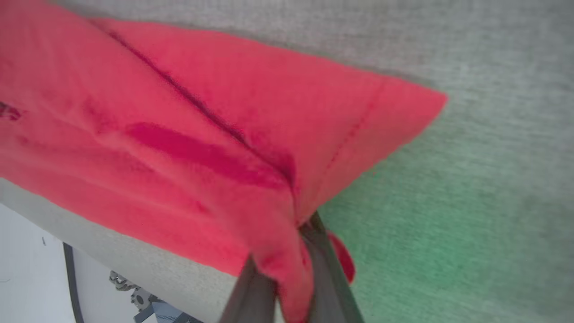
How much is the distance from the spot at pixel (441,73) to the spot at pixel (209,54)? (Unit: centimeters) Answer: 8.9 centimeters or so.
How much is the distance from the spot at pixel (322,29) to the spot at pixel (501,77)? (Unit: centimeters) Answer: 6.2 centimeters or so.
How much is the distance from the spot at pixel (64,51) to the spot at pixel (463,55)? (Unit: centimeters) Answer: 18.7 centimeters or so.
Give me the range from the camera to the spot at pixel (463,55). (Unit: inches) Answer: It's 2.8 inches away.
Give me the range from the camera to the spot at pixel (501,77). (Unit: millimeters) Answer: I'd say 68 millimeters.
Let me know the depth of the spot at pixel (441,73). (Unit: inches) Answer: 2.9 inches, roughly.
